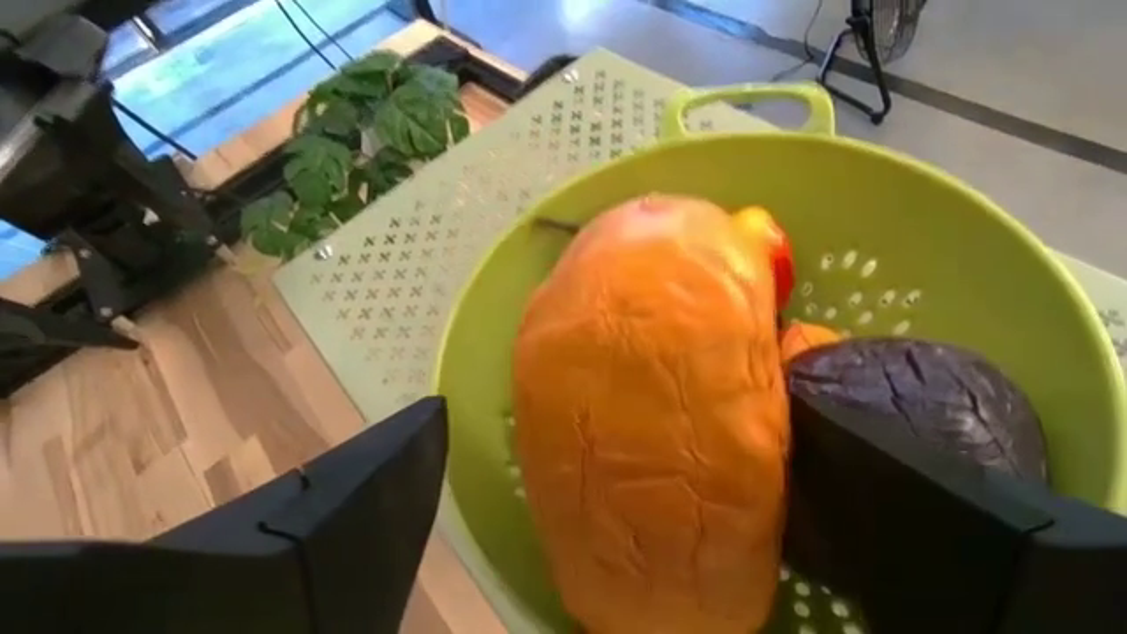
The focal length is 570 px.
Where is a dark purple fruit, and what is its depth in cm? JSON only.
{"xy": [916, 414], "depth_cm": 10.7}
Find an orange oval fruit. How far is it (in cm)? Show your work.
Location: (652, 414)
Edge pixels: (517, 423), (786, 410)
Size in the image = √((786 - 517)² + (423 - 410)²) = 269 px
Real size ≈ 4.6 cm
Distance from the camera = focal length × real size / size in the image = 570 × 4.6 / 269 = 9.7 cm
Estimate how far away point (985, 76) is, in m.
1.636
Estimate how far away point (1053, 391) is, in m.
0.126
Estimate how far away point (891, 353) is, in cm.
11.9
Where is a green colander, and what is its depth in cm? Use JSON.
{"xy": [488, 321], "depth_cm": 16.6}
